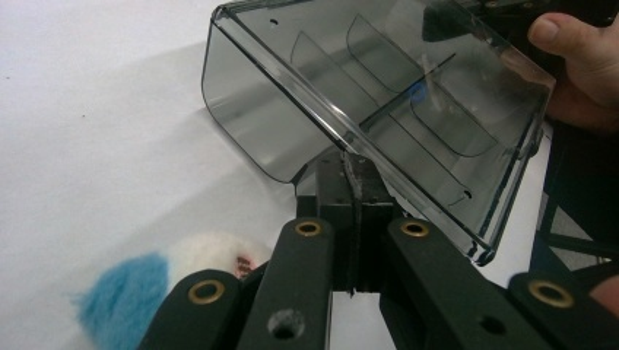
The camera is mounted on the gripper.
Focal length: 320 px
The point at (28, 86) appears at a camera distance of 0.120 m.
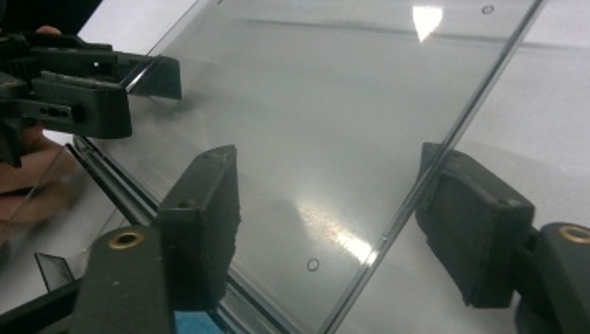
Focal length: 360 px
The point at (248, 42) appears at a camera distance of 0.221 m.
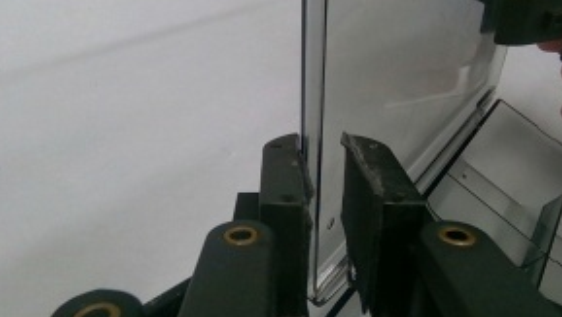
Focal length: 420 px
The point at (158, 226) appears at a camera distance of 0.164 m.
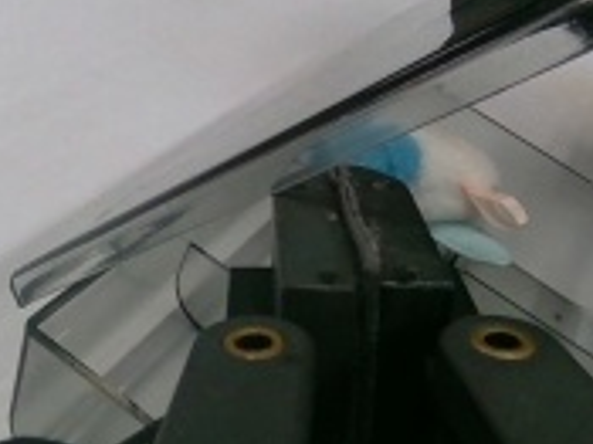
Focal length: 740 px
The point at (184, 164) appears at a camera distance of 0.253 m.
